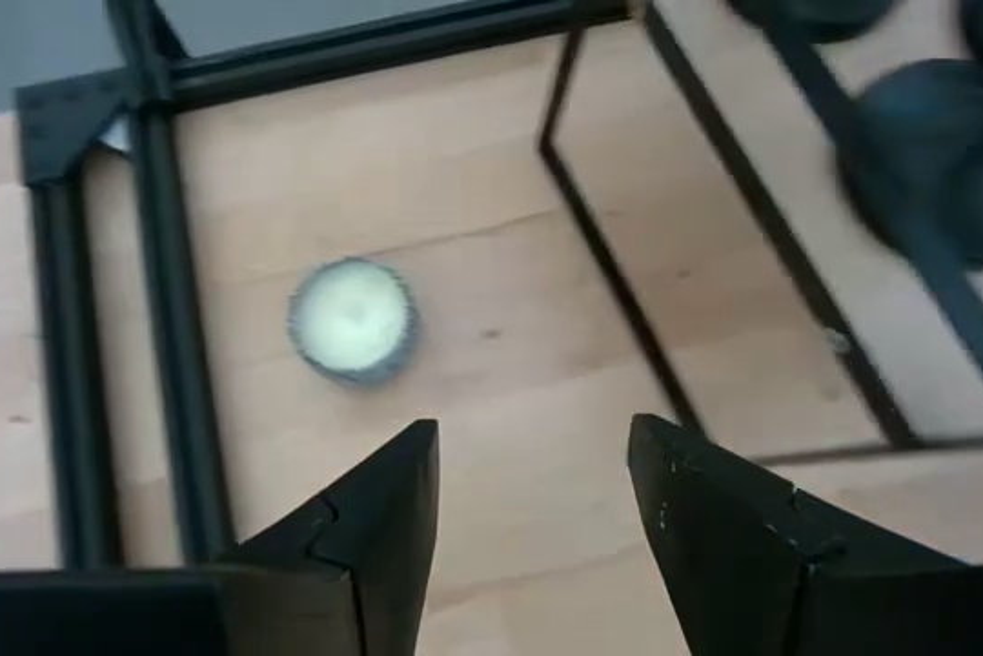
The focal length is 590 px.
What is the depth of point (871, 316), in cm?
16.8
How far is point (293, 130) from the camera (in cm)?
34.3
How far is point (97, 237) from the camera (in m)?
0.323
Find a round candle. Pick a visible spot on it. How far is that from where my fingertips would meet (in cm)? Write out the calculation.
Where the fingertips would meet: pixel (530, 437), depth ≈ 11.0 cm
Round candle: pixel (352, 308), depth ≈ 28.9 cm
Forward = object depth − fingertip depth = 28.9 − 11.0 = 17.9 cm
Right of the fingertips ≈ -7.1 cm
Down from the fingertips ≈ -3.1 cm
Distance = √(forward² + right² + down²) = √(17.9² + (-7.1)² + (-3.1)²) = 19.5 cm
